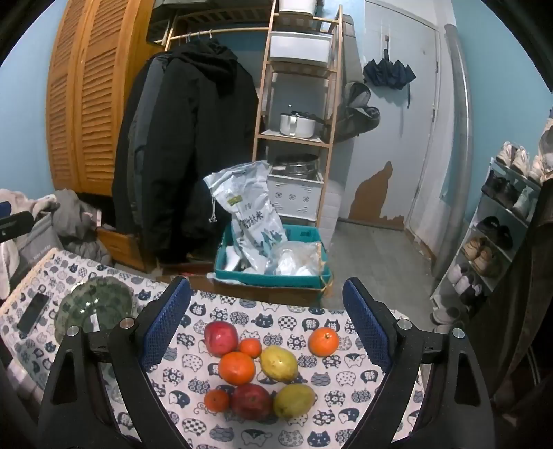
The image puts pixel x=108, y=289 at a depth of 43.6 cm.
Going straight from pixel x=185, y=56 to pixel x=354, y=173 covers 141.1 cm.
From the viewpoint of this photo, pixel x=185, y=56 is 51.7 cm away.
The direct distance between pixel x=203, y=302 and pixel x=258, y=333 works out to 14.6 cm.
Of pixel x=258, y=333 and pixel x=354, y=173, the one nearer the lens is pixel x=258, y=333.
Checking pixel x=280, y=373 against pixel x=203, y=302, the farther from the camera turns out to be pixel x=203, y=302.
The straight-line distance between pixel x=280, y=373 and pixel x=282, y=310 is 16.6 cm.
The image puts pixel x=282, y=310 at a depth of 45.8 cm.
